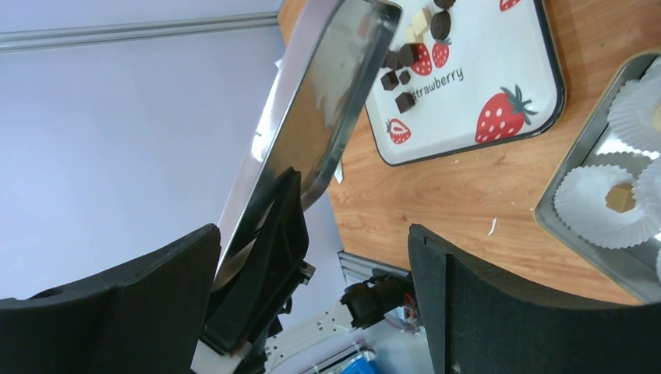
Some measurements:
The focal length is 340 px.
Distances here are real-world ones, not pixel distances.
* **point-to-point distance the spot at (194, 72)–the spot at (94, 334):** 93.6 cm
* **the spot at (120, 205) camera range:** 80.6 cm
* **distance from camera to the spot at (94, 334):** 6.7 cm
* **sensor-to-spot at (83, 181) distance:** 78.0 cm
